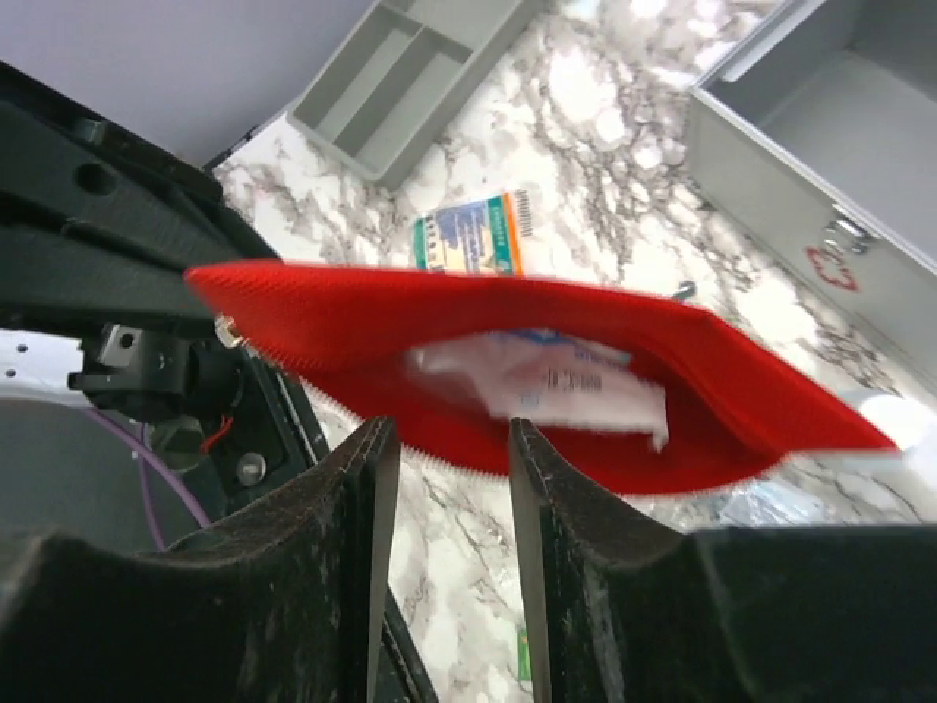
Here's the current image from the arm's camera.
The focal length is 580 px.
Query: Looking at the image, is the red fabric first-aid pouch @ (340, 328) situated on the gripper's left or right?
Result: left
